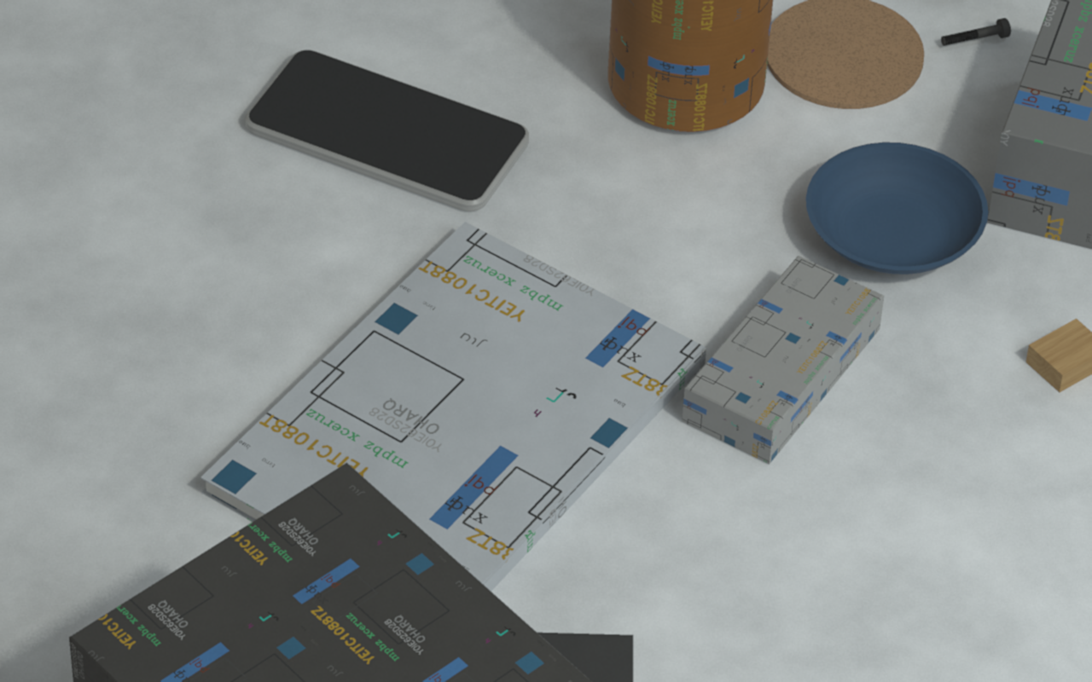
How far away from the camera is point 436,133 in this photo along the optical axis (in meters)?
2.146

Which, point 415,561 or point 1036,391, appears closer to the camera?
point 415,561

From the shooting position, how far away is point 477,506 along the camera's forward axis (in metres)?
1.954

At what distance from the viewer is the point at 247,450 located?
6.482 ft

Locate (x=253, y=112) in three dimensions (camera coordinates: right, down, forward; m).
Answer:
(-0.162, -0.127, 2.153)

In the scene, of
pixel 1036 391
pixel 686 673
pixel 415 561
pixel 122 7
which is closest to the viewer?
pixel 415 561

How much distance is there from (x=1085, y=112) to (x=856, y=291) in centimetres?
16.4

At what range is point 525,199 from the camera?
2.124 m

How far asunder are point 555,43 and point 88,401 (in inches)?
14.66

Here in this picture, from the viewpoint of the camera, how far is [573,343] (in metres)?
2.033

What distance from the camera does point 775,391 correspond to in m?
1.994

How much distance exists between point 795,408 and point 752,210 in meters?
0.168

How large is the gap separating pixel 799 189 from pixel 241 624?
543 millimetres

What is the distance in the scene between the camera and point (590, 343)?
6.674 ft

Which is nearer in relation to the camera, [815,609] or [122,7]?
[815,609]

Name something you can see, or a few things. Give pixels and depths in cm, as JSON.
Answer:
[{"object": "phone", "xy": [387, 130], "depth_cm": 214.6}, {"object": "bowl", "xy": [897, 207], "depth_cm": 212.2}]

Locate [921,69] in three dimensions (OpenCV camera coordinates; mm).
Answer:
(213, -154, 2202)

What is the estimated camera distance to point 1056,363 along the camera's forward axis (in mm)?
2032
